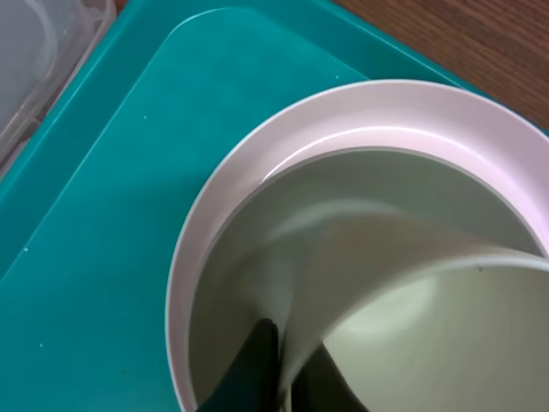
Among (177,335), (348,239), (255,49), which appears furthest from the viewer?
(255,49)

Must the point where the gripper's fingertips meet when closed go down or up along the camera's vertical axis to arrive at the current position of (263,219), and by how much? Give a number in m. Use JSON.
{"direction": "up", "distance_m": 0.029}

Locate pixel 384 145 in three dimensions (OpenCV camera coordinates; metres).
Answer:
(0.048, -0.026, 0.161)

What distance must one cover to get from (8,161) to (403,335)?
0.18m

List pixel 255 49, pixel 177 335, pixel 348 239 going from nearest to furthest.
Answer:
pixel 177 335 → pixel 348 239 → pixel 255 49

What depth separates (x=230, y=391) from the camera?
0.198ft

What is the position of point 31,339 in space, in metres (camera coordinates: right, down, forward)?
(-0.103, 0.057, 0.159)

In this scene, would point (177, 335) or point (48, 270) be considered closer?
point (177, 335)

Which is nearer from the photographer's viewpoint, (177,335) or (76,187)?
(177,335)

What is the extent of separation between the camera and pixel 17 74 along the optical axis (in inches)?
6.50

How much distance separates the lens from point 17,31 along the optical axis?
0.551ft

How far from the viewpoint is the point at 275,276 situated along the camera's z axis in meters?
0.15

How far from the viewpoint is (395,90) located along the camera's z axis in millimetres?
156

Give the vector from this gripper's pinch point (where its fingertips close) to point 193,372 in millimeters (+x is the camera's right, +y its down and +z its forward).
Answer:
(-31, 25, 38)

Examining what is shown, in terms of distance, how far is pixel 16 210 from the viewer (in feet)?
0.51

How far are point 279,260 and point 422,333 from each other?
61 millimetres

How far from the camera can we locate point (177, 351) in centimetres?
13.1

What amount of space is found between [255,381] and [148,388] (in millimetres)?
117

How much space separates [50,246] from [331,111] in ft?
0.44

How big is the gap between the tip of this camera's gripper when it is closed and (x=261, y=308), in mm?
54

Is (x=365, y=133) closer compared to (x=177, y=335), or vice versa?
(x=177, y=335)

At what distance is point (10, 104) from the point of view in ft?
0.54

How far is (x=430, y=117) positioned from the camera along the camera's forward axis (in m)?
0.16

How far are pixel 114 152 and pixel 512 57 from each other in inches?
7.71

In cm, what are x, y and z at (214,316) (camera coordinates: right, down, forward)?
(-2.3, 4.2, 14.3)

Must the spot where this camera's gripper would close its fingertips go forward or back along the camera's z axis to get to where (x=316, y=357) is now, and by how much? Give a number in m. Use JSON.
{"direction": "back", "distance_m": 0.023}

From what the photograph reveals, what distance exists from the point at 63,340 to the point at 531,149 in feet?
0.70
